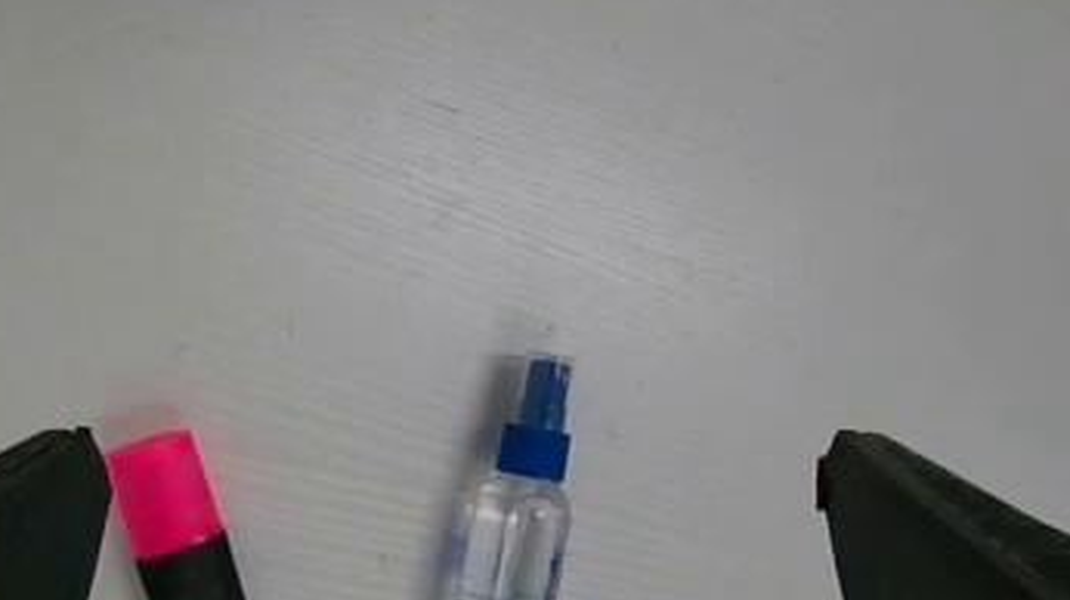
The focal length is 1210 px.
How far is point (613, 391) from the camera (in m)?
0.42
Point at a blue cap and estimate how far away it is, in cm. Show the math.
Pixel: (533, 453)
Edges: (528, 478), (549, 356)
Size in the image = √((549 − 528)² + (478 − 356)²) = 124 px
Real size ≈ 4.0 cm
Depth = focal length × real size ÷ size in the image = 1210 × 4.0 ÷ 124 = 39.0 cm
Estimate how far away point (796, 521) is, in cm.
44.7
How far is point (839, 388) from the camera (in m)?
0.45
